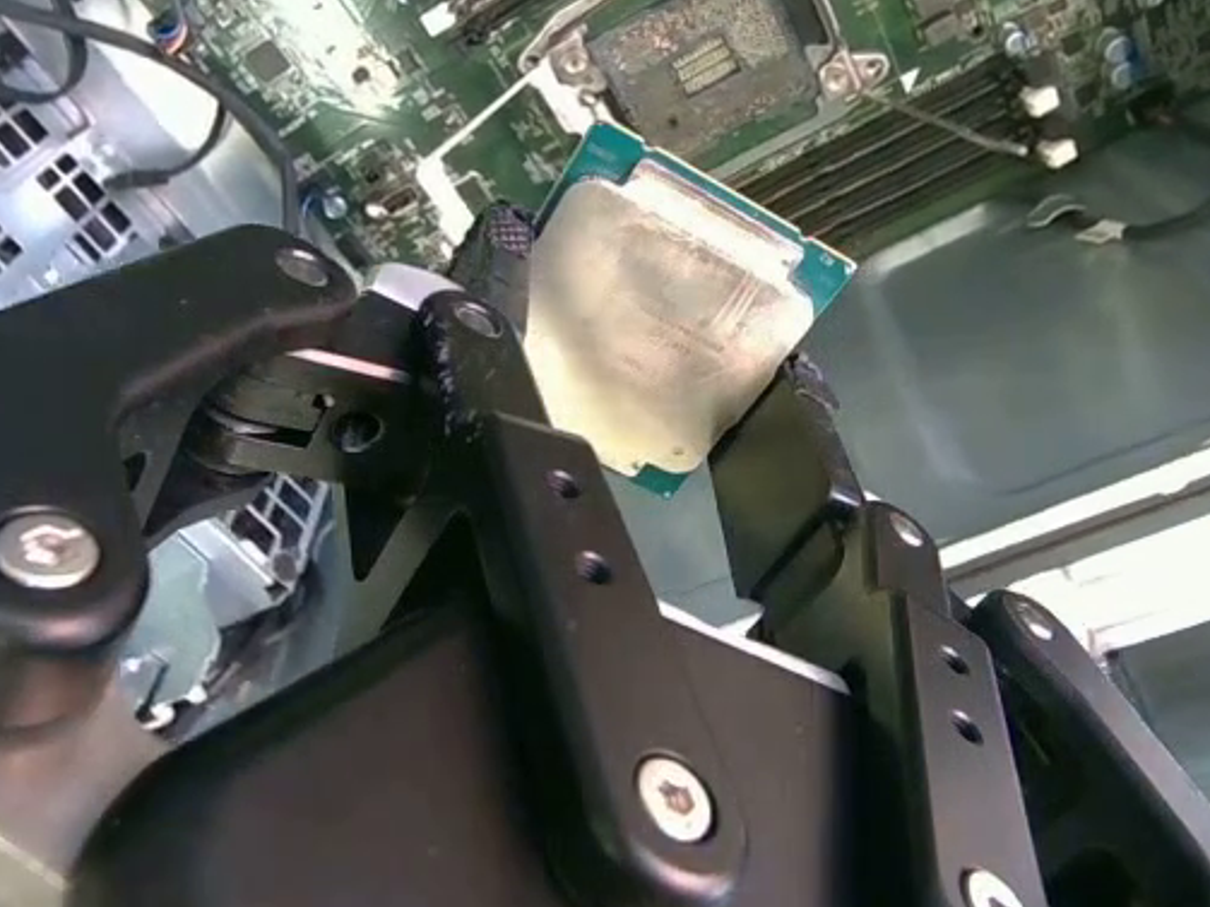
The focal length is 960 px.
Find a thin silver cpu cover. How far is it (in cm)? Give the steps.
Position in the image: (674, 292)
Edge pixels: (538, 249), (767, 386)
Span in the image = sqrt((767 - 538)^2 + (386 - 249)^2) = 267 px
Physical span ≈ 4.1 cm
Depth = focal length * physical span / span in the image = 960 * 4.1 / 267 = 14.7 cm
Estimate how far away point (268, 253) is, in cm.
10.2
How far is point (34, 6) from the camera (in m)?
0.29
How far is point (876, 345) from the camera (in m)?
0.31
